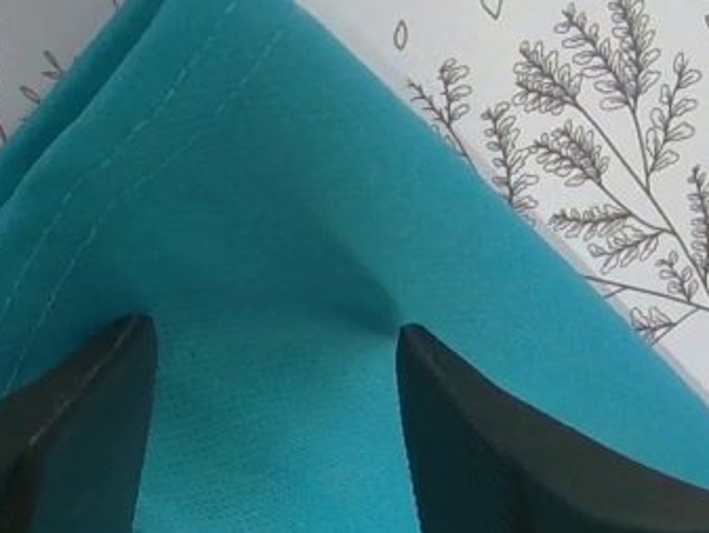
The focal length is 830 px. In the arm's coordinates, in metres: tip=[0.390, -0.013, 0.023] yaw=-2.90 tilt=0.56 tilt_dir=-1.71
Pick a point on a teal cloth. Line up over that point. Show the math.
Teal cloth: pixel (219, 180)
Going straight down, the gripper lands at: (263, 331)
Gap right in the picture ≈ -0.008 m
Gap up in the picture ≈ 0.030 m
Picture right, in the arm's axes = (cos(yaw), sin(yaw)) = (cos(-2.90), sin(-2.90)) = (-0.971, -0.239)
Picture up, in the arm's axes = (-sin(yaw), cos(yaw)) = (0.239, -0.971)
Move = gap right · picture right + gap up · picture up = -0.008 · (-0.971, -0.239) + 0.030 · (0.239, -0.971) = (0.015, -0.027) m
New position = tip + move = (0.390, -0.013) + (0.015, -0.027) = (0.405, -0.040) m
Distance to move = √(0.015² + (-0.027)²) = 0.031 m
Lined up before moving (within 0.02 m)? 0.031 ≥ 0.02, so no
